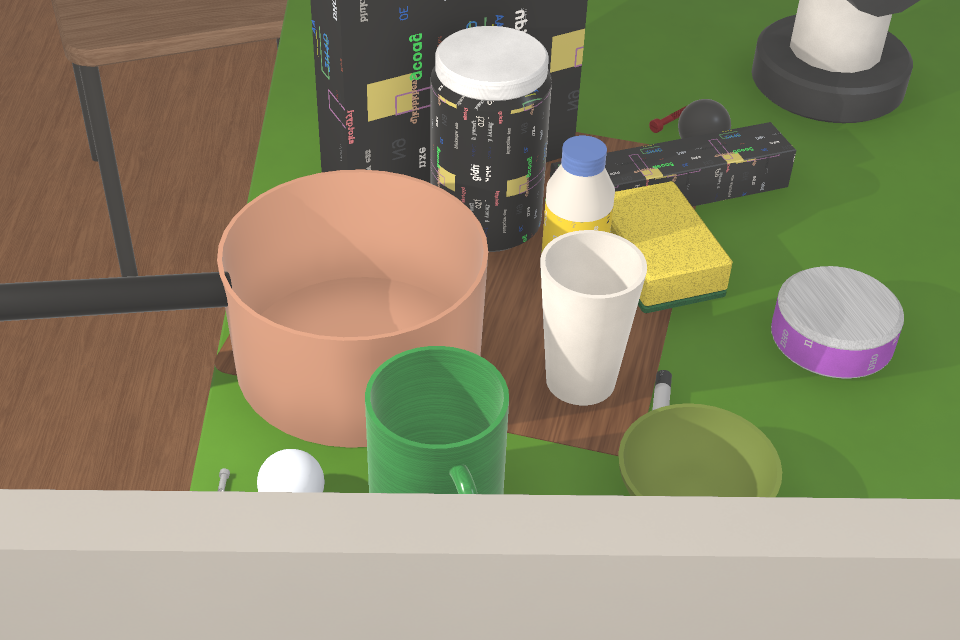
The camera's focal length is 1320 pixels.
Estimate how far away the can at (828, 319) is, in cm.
86.3
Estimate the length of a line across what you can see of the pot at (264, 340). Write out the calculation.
True span ≈ 14.2 cm
Edges: (225, 229), (300, 438)
Apparent span = √((300 − 225)² + (438 − 229)²) = 222 px
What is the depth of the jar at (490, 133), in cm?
95.0
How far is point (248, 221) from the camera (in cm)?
86.6
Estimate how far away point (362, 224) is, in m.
0.922
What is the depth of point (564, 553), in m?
0.341
